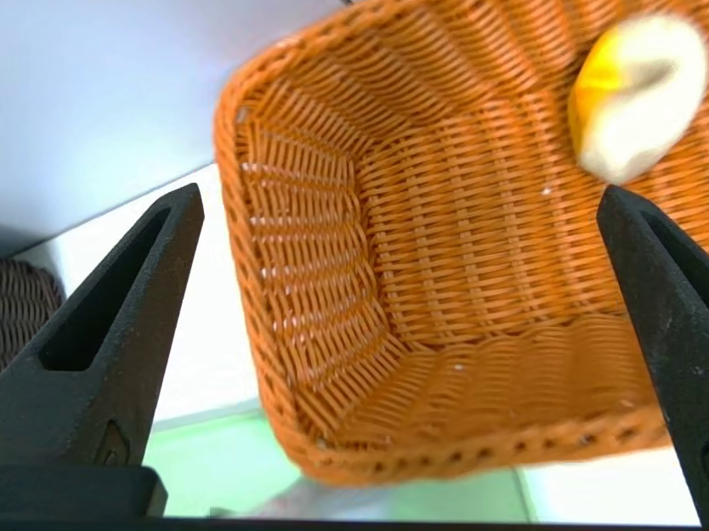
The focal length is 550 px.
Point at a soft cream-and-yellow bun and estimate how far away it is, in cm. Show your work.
Location: (642, 79)
Endpoints: (594, 174), (677, 17)
Size in the image = sqrt((677 - 594)^2 + (174 - 17)^2) = 178 px
Actual size: about 7.4 cm
Distance = focal length * actual size / size in the image = 550 * 7.4 / 178 = 22.9 cm
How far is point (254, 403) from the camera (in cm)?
34.7
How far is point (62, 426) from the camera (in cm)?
6.7
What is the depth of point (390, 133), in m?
0.316
